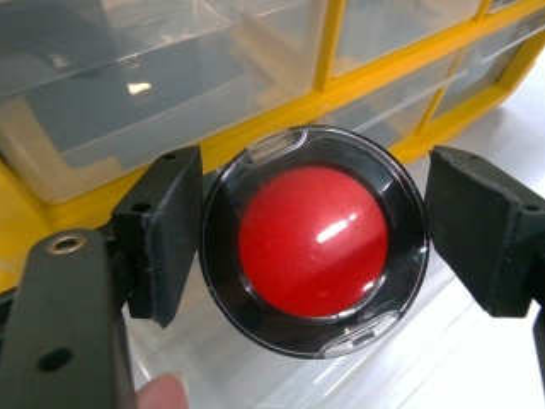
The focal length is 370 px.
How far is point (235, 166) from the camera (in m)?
0.09
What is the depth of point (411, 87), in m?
0.20
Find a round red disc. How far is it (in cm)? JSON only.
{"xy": [312, 234], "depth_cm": 8.8}
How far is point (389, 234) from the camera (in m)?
0.09
